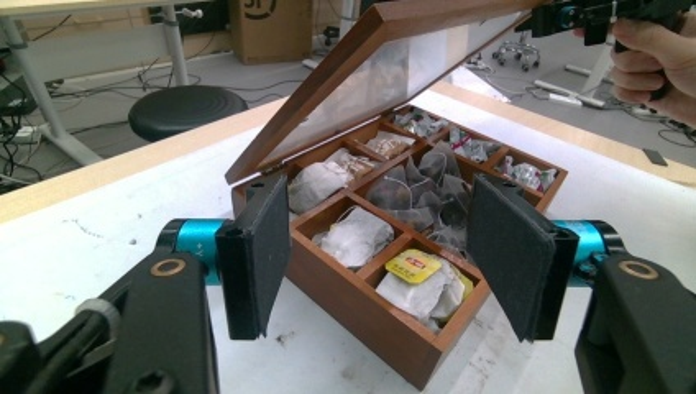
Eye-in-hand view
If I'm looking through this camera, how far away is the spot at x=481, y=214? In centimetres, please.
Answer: 10.1 centimetres
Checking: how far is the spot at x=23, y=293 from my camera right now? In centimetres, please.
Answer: 25.1 centimetres
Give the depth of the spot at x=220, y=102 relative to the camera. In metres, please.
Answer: 1.021 metres
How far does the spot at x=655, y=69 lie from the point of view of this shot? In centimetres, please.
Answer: 30.9 centimetres
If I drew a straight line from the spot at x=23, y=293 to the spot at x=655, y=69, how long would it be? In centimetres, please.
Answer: 53.3 centimetres
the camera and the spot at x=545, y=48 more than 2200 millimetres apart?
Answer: yes
